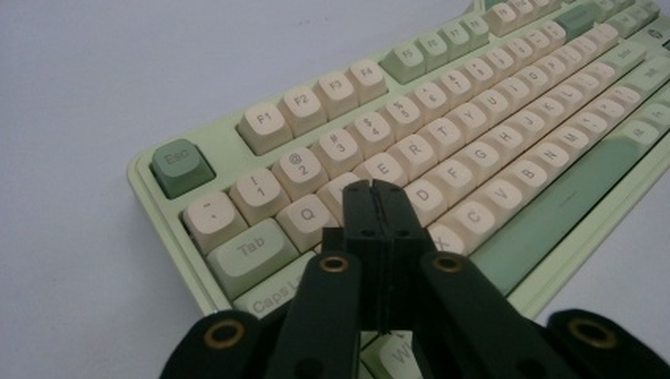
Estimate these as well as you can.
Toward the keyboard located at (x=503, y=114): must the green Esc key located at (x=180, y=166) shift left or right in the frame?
right
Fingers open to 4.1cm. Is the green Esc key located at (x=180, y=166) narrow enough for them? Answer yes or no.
yes
